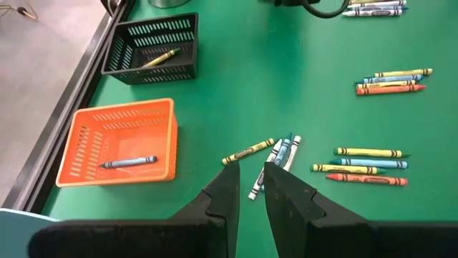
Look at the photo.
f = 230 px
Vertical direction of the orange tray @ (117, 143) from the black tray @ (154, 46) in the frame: down
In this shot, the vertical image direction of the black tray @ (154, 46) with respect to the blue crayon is up.
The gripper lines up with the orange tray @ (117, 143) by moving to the left.
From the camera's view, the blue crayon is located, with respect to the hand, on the left.
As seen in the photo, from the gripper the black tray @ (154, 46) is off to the left.
